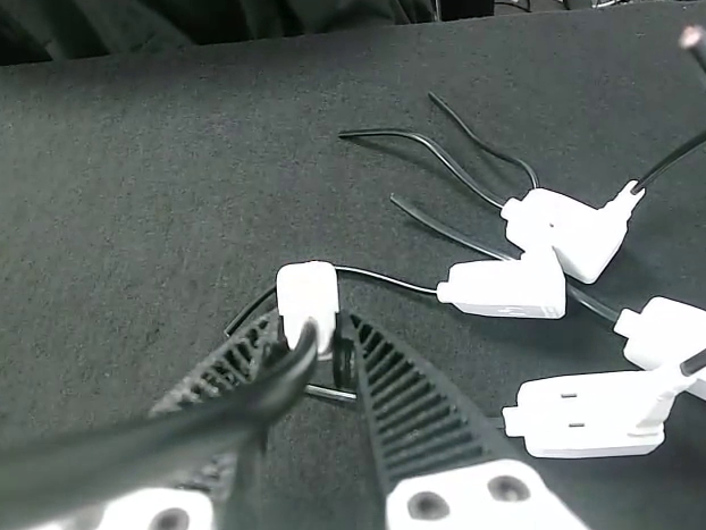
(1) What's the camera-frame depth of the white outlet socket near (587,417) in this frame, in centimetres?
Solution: I'd say 20.0 cm.
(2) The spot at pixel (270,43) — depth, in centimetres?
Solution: The spot at pixel (270,43) sits about 40.2 cm away.
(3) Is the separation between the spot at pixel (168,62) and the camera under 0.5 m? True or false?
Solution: True.
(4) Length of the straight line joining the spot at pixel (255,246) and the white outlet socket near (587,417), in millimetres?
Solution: Straight line: 197 mm.
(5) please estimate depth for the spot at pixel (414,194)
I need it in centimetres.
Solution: 30.0 cm, roughly.
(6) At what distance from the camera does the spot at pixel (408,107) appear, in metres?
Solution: Depth: 0.335 m.
